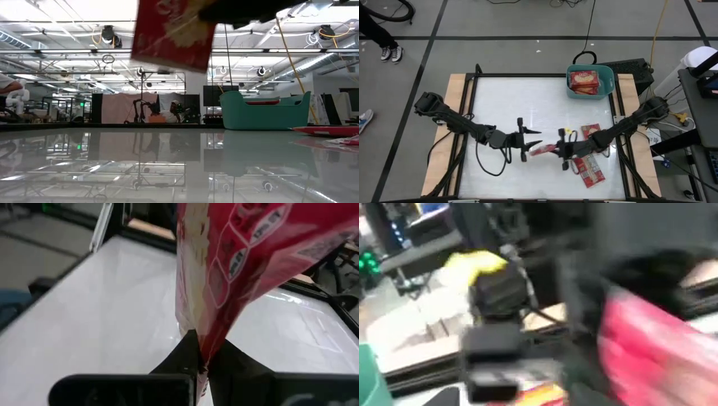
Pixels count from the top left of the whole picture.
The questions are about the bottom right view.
Seen from the camera, the spot at (380, 309) lies at a depth of 3.845 m.
As the crow flies, the spot at (544, 376) to the spot at (379, 382) is 0.410 m.
The z-distance from the camera to the spot at (379, 382) is 0.532 m.
The spot at (549, 347) appears at a camera distance of 0.202 m.
A straight line from the spot at (697, 247) to the spot at (380, 309) would be 4.049 m long.
